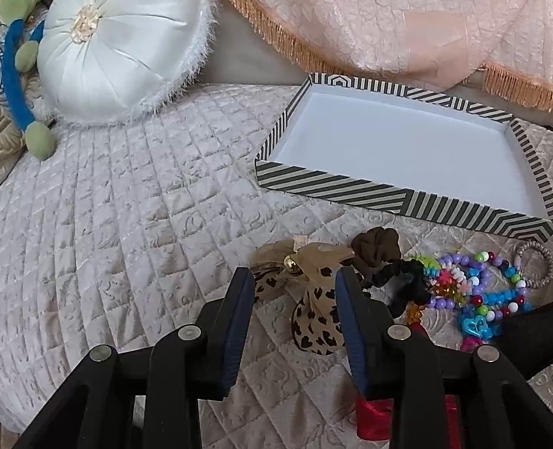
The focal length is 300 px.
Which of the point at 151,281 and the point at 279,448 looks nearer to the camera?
the point at 279,448

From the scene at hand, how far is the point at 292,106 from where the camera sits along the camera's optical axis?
1.173 feet

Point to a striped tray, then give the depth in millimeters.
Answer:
[394,197], 257 millimeters

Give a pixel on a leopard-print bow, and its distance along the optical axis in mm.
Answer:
(313, 311), 186 mm

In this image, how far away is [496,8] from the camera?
10.68 inches

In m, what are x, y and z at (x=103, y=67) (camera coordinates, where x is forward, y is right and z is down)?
(0.367, -0.277, -0.236)

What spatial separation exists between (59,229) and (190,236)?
18.1cm

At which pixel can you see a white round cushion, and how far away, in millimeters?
[124, 31], 346 millimeters

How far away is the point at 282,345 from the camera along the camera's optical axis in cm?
20.6

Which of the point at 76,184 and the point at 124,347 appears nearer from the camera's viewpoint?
the point at 124,347

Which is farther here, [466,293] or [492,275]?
[492,275]

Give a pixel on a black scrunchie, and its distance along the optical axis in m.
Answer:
(409,286), 0.210 m

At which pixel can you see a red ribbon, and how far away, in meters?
[374,418], 0.145 meters

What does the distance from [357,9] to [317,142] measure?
0.25 m

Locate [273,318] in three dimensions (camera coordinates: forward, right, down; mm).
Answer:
(220, -3, 71)

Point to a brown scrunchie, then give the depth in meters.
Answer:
(377, 245), 0.220 meters

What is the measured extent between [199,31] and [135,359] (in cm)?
45.8

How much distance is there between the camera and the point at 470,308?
192 millimetres

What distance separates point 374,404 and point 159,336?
162mm

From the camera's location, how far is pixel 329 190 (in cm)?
28.0

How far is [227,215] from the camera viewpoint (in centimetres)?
29.4

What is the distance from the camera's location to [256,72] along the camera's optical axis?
52.2 centimetres

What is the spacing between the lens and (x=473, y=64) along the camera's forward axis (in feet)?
1.11
